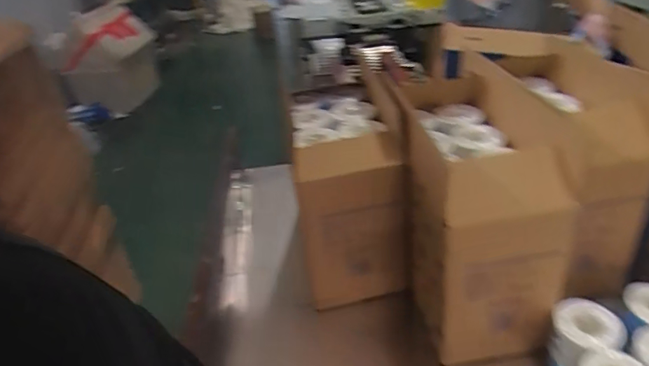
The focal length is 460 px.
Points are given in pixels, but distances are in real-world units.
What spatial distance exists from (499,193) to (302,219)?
0.384m

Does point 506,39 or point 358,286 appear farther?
point 506,39

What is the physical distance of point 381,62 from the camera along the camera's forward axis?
2602 millimetres

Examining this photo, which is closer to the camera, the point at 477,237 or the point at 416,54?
the point at 477,237

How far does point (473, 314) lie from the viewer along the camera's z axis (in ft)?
2.522

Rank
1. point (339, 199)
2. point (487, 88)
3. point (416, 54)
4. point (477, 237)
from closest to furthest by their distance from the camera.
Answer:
point (477, 237)
point (339, 199)
point (487, 88)
point (416, 54)

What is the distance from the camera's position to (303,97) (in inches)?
42.47

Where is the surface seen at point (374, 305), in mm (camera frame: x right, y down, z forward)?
(118, 281, 1064)

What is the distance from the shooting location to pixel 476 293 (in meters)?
0.741

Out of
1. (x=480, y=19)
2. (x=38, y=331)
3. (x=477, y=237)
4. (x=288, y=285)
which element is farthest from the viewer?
(x=480, y=19)

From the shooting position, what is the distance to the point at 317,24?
1.884 m

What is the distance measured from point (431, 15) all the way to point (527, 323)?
1.429 metres

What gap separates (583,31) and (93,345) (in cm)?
143.2

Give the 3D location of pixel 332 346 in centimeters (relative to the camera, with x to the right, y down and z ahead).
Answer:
(2.3, 39.8, 113.3)

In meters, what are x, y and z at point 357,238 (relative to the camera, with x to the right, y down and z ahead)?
(0.066, 0.108, 0.898)

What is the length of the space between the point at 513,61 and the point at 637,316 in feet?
1.941

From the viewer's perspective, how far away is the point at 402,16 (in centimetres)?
192.0

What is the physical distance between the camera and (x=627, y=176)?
2.364ft

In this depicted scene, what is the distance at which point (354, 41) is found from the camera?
204.5 centimetres

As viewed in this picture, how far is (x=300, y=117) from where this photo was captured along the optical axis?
102.9cm

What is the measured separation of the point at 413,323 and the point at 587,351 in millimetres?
361

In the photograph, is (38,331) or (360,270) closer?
(38,331)

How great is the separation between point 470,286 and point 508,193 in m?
0.164
